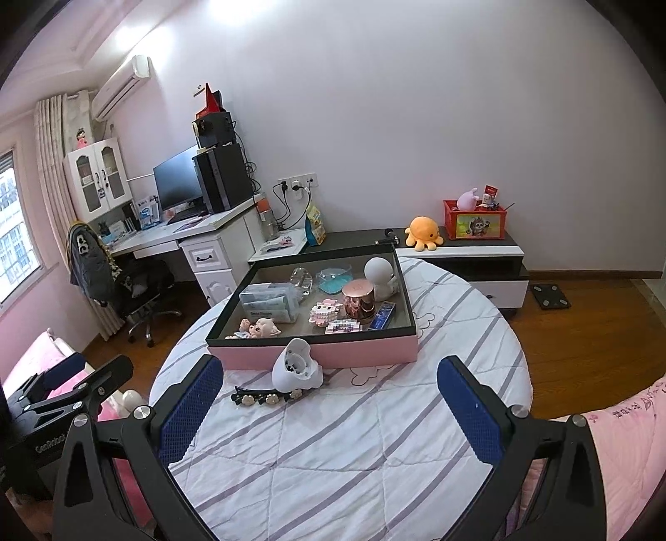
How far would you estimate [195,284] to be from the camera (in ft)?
7.25

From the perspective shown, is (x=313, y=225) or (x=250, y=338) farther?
(x=313, y=225)

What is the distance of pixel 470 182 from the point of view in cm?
121.2

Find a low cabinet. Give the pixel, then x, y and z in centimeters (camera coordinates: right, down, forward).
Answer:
(478,258), at (71.4, -13.0, 106.7)

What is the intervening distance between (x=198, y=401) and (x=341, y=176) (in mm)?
1479

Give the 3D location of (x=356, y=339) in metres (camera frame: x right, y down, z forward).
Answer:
(0.032, 0.062, 0.289)

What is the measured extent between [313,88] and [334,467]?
1.58 meters

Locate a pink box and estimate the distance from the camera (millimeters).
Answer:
(354, 353), 300 millimeters

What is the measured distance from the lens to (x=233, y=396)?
0.950 ft

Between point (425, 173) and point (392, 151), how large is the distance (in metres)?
0.22

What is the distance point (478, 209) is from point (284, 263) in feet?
3.69

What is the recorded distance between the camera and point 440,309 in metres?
0.36

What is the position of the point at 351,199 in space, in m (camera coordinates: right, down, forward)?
(0.134, -0.507, 1.456)

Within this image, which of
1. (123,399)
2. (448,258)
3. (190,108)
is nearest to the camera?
(123,399)

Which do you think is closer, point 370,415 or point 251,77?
point 370,415

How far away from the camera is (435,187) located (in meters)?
1.29

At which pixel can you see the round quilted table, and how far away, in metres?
(354, 457), 0.210 metres

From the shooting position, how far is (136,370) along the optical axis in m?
1.37

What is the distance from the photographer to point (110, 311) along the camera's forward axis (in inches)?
68.61

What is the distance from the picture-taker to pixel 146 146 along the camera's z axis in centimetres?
152.7
